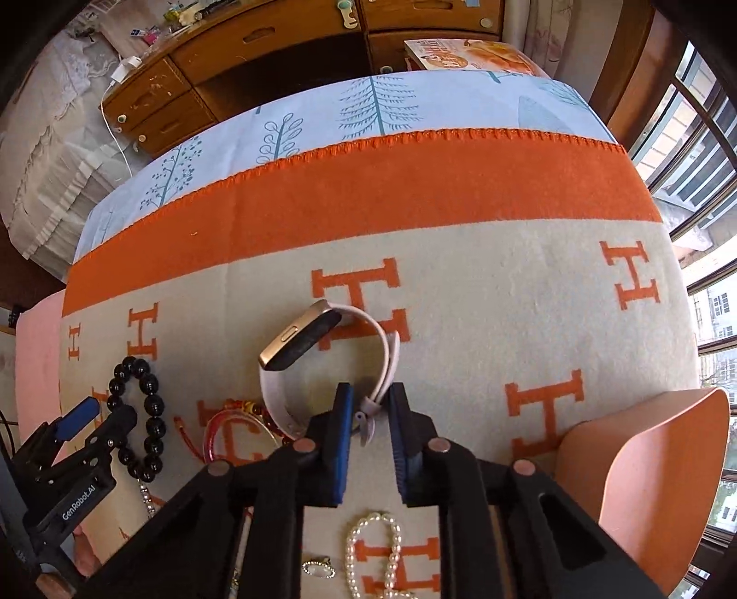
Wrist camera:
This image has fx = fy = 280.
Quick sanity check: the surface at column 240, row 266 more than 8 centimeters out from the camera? yes
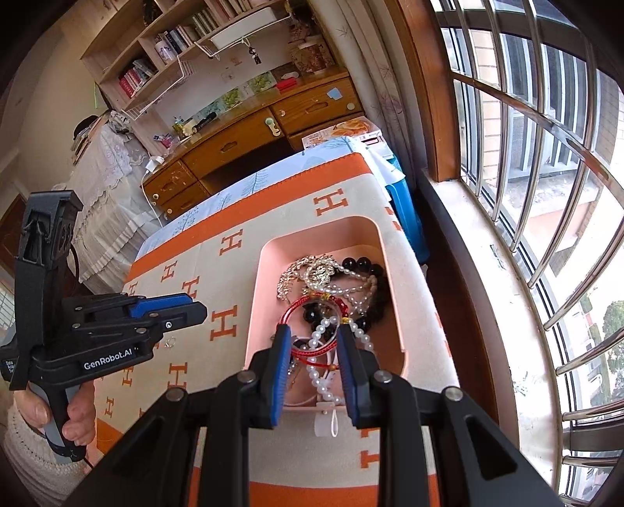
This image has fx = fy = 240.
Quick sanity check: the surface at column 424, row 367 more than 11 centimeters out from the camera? yes
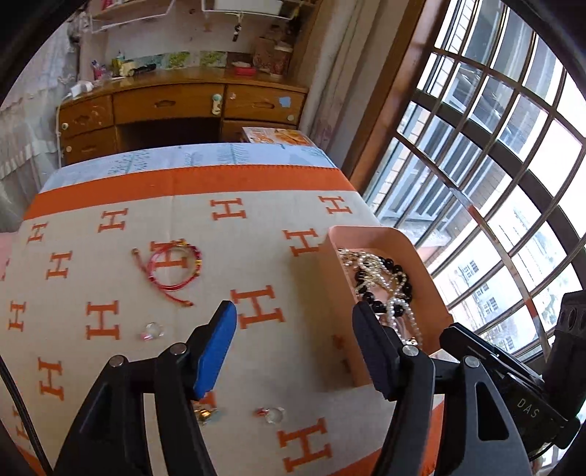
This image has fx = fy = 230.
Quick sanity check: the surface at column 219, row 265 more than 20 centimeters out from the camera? yes
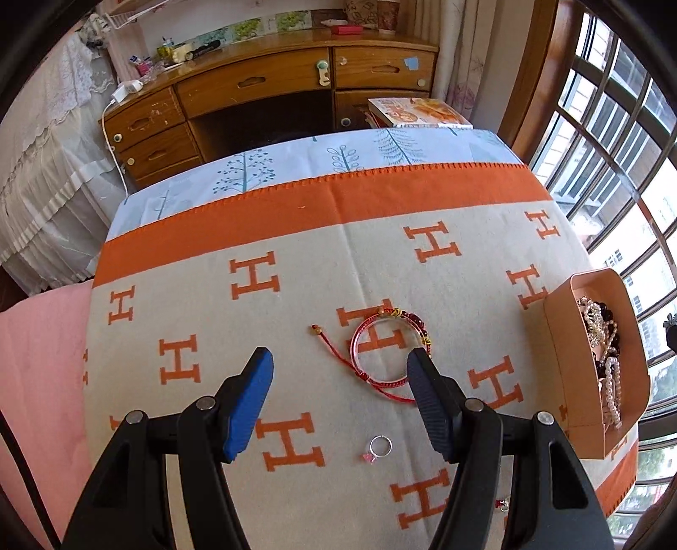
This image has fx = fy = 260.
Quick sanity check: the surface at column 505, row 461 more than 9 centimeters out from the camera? yes
